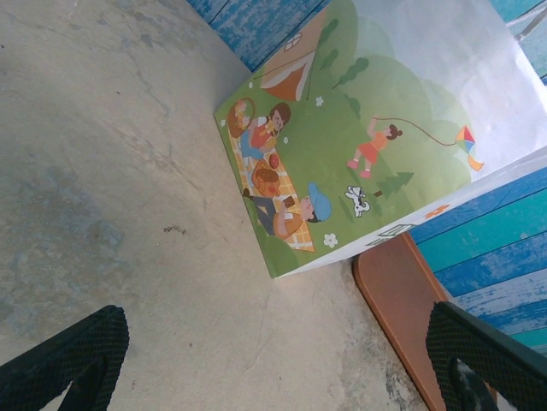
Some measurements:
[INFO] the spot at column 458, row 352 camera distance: 8.0 cm
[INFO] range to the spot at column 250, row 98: 36.1 cm
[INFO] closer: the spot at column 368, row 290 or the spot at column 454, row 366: the spot at column 454, row 366
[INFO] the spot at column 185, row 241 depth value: 29.0 cm
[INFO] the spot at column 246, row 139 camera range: 36.1 cm
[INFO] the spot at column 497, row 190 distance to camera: 58.9 cm
